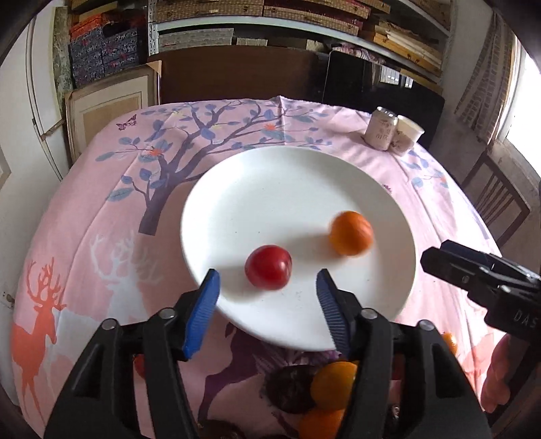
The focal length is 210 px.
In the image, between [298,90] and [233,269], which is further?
[298,90]

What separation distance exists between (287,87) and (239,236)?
3.383ft

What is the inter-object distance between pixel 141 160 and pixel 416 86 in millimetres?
1479

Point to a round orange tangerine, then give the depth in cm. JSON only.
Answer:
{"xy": [352, 233], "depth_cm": 18.5}

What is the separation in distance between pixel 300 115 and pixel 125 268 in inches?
18.35

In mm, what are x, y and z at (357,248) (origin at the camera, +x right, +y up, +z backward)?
(87, -25, -186)

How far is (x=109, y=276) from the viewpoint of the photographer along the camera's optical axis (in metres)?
0.165

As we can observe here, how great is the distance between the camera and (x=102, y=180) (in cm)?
24.9

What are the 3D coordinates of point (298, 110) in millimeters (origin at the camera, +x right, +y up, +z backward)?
(77, 284, -471)

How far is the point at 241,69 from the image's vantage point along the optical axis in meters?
0.836

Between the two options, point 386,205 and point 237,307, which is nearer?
point 237,307

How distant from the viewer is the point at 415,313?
0.177 metres

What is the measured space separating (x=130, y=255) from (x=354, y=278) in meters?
0.237

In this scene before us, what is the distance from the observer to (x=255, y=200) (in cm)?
24.8

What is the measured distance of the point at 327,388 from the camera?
0.311 ft

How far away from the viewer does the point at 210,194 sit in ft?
0.735

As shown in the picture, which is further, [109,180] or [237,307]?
[109,180]

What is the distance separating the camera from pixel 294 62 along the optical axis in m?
0.835

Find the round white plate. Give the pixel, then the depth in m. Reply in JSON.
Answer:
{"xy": [298, 189], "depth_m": 0.268}

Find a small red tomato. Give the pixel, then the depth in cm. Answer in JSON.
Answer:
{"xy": [269, 267], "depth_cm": 15.3}
